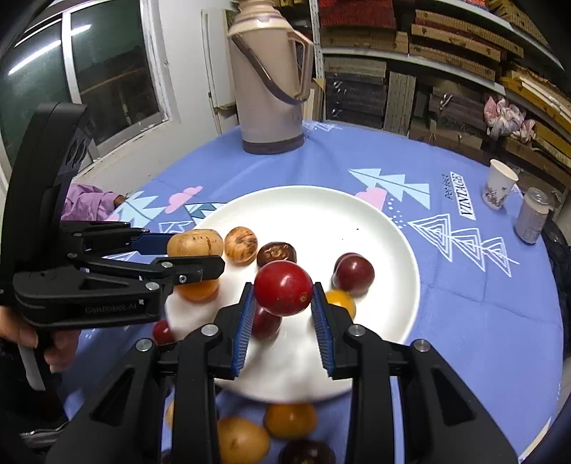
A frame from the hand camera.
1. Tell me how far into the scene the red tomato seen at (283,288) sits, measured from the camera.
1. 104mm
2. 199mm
1
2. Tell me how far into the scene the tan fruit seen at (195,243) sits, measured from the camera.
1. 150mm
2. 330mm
1
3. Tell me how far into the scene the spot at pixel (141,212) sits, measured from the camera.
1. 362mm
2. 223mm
1
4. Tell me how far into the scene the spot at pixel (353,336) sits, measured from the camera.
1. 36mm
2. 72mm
2
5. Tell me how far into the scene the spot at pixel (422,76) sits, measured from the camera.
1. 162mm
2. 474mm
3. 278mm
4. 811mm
4
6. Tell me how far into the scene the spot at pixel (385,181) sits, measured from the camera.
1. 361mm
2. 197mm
1
